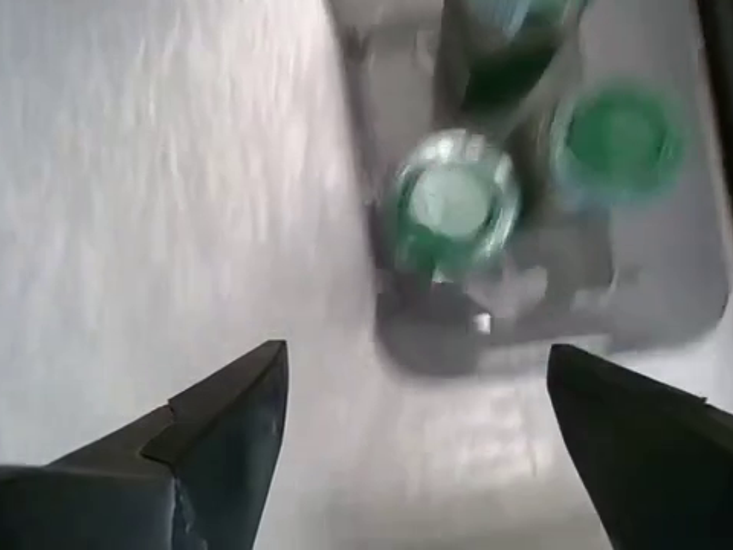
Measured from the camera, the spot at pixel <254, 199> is 28.5 centimetres away.
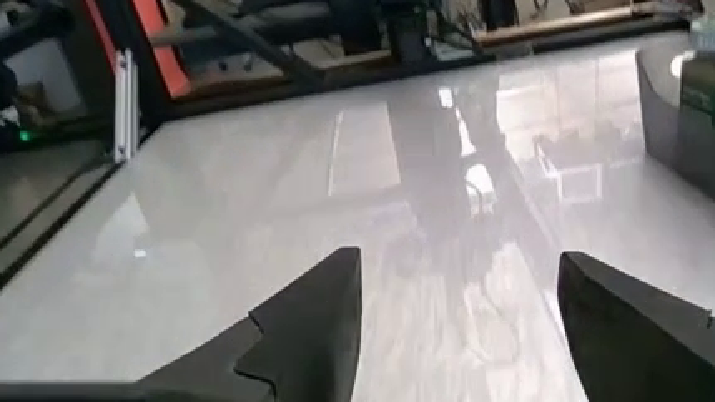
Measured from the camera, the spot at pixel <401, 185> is 47.3 centimetres away.
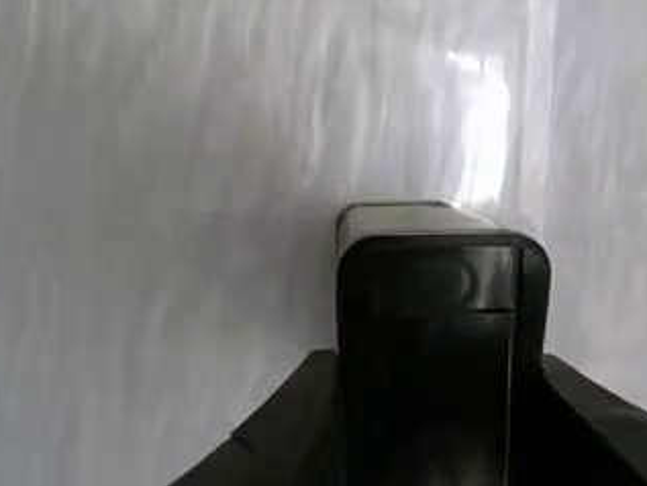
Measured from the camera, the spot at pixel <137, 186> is 17.0 centimetres away.
